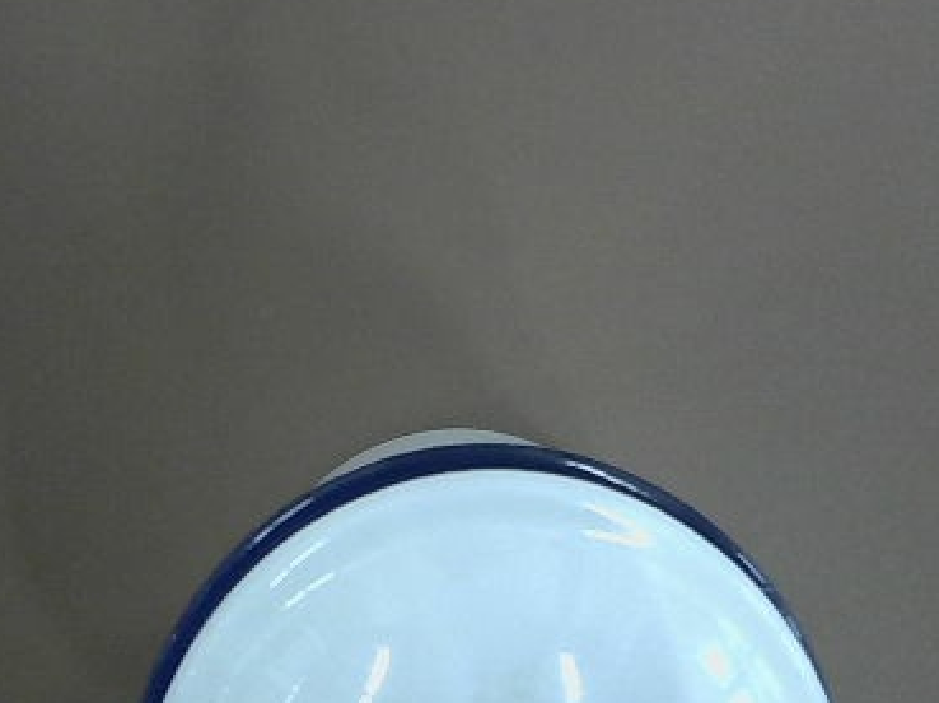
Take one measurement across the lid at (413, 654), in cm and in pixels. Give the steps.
True size ~ 9.6 cm
Edge pixels: (161, 654), (810, 654)
Size in the image = 810 - 161 = 649 px
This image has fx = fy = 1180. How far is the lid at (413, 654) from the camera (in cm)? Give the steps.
Depth = focal length * true size / size in the image = 1180 * 9.6 / 649 = 17.5 cm
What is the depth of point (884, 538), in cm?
28.6
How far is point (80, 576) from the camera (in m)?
0.278
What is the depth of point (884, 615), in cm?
28.5
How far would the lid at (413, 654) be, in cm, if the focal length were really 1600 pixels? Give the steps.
Depth = focal length * true size / size in the image = 1600 * 9.6 / 649 = 23.7 cm
